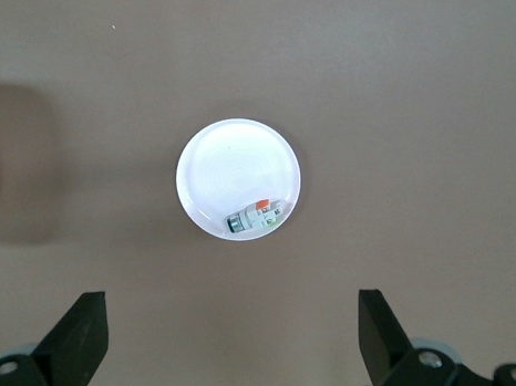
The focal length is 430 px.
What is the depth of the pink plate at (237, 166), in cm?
64.2
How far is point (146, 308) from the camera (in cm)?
68.3
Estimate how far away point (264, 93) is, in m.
0.635
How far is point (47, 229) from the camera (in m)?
0.670
